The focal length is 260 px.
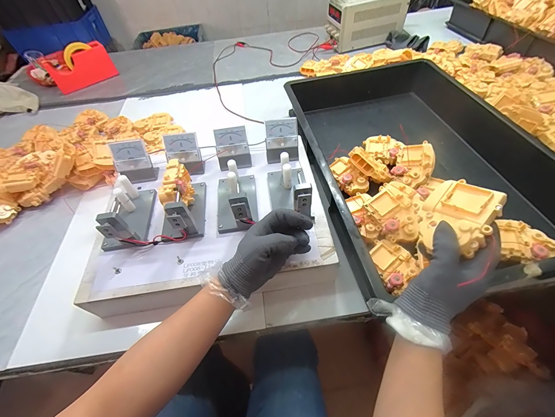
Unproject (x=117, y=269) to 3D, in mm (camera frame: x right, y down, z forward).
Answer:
(-247, 94, 395)

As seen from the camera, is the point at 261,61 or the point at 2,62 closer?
the point at 261,61

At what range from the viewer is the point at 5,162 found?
25.06 inches

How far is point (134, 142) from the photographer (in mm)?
466

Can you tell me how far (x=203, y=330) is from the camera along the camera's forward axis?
321mm

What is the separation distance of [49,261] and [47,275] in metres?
0.03

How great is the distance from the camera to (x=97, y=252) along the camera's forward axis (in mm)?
416

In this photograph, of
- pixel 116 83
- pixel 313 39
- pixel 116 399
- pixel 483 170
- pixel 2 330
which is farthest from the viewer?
pixel 313 39

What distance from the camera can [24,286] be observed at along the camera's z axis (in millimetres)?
469

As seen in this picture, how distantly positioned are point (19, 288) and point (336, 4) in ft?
3.99

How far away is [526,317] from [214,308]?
3.788ft

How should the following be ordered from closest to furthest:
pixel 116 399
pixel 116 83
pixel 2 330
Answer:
pixel 116 399 < pixel 2 330 < pixel 116 83

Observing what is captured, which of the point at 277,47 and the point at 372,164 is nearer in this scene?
the point at 372,164

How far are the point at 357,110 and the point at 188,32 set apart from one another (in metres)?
2.34

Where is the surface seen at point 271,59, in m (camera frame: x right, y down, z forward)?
(-0.025, -0.585, 1.004)

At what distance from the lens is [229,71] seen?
3.230 feet

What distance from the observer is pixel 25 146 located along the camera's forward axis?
66.9 cm

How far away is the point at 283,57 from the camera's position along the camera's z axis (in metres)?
1.03

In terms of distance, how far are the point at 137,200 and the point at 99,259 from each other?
0.12m

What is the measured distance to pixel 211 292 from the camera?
1.075ft

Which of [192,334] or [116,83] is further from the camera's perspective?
[116,83]

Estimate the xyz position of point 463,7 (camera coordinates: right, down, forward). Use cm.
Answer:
(72.8, -78.7, 100.3)

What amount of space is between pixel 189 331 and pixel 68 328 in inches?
10.24
